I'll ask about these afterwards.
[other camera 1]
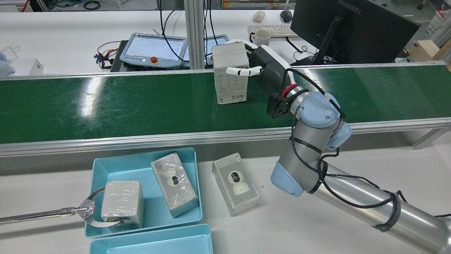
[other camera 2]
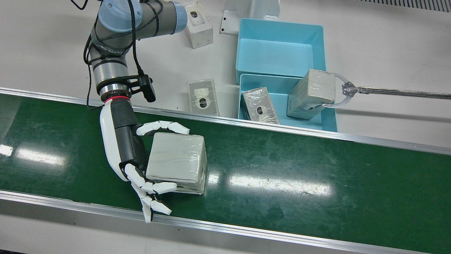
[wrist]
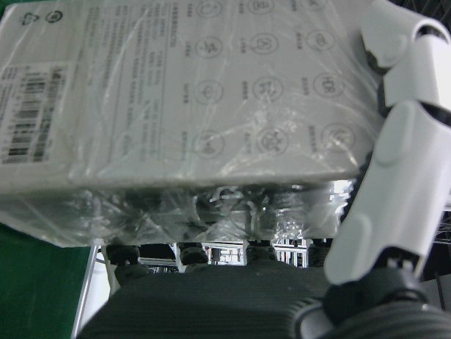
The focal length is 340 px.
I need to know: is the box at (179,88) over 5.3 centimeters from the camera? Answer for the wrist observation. yes
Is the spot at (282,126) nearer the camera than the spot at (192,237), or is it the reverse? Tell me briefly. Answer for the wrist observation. the spot at (282,126)
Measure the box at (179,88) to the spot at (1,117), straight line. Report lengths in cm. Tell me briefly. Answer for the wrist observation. About 6.2 centimeters apart.
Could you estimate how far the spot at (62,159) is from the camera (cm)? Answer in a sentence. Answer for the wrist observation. It's 10.7 centimeters away.
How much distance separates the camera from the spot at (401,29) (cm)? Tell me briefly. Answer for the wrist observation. 9.8 centimeters from the camera.
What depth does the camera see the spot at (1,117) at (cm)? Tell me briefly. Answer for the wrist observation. Somewhere near 11.6 centimeters.
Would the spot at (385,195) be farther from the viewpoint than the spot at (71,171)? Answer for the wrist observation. no
